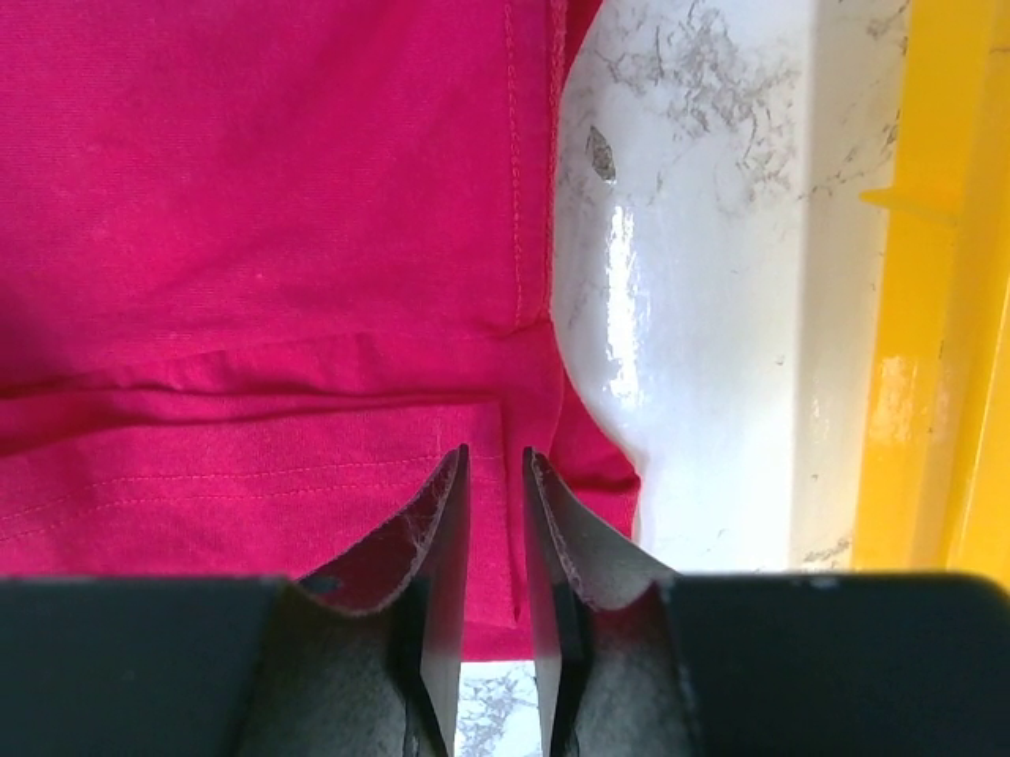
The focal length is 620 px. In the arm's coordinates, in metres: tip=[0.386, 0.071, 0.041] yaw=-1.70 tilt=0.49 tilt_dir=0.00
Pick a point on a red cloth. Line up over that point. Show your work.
Red cloth: pixel (275, 208)
Going straight down, the gripper lands at: (498, 437)
Gap right in the image ≈ -0.052 m
Gap up in the image ≈ 0.059 m
Image right, in the arm's axes = (cos(yaw), sin(yaw)) = (cos(-1.70), sin(-1.70)) = (-0.129, -0.992)
Image up, in the arm's axes = (-sin(yaw), cos(yaw)) = (0.992, -0.129)
Move = gap right · image right + gap up · image up = -0.052 · (-0.129, -0.992) + 0.059 · (0.992, -0.129) = (0.065, 0.044) m
Goal = tip + move = (0.386, 0.071) + (0.065, 0.044) = (0.451, 0.115) m
Distance to move = √(0.065² + 0.044²) = 0.078 m
Already lined up (within 0.02 m)? 0.078 ≥ 0.02, so no
